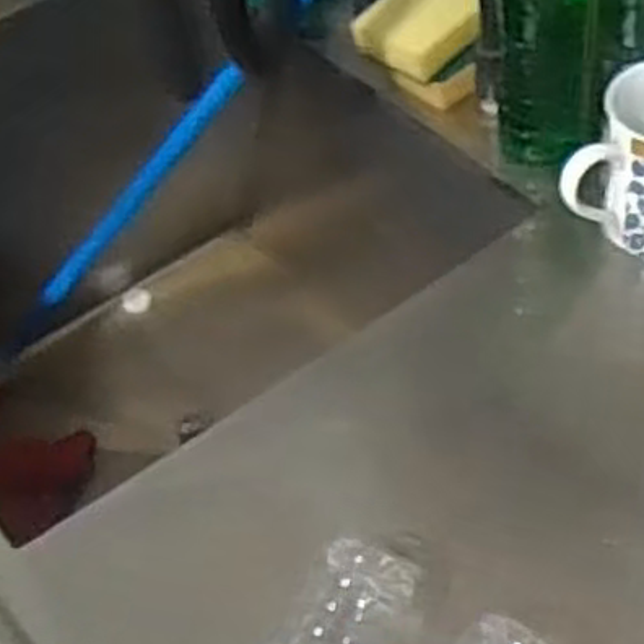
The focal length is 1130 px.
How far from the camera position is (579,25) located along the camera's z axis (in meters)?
0.762

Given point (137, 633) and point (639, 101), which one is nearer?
point (137, 633)

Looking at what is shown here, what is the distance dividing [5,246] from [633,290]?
733 mm

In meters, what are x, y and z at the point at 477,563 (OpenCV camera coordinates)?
(0.088, 0.137, 0.626)

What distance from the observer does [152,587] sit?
0.622m

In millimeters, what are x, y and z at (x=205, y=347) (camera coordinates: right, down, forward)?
(-130, 31, 1302)

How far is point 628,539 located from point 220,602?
24.1 centimetres

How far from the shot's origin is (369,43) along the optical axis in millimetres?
874

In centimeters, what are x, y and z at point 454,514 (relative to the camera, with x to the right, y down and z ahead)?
(7.8, 11.3, 65.2)

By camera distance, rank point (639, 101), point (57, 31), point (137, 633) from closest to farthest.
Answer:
point (137, 633), point (639, 101), point (57, 31)

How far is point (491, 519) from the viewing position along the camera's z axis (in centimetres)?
65.2

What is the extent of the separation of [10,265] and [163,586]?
2.434ft

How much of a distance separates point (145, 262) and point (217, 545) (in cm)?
72.7

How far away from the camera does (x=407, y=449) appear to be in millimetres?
681

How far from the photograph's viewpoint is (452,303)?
0.790 meters

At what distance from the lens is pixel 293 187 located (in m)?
1.235

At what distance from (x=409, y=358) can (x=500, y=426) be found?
0.250 feet

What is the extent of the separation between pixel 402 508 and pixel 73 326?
2.273ft

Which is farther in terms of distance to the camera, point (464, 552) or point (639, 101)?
point (639, 101)

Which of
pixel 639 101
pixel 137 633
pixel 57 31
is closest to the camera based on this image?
pixel 137 633

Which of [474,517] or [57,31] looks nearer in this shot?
[474,517]

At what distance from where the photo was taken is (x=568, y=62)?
77.3 centimetres

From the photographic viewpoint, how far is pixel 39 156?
4.147ft
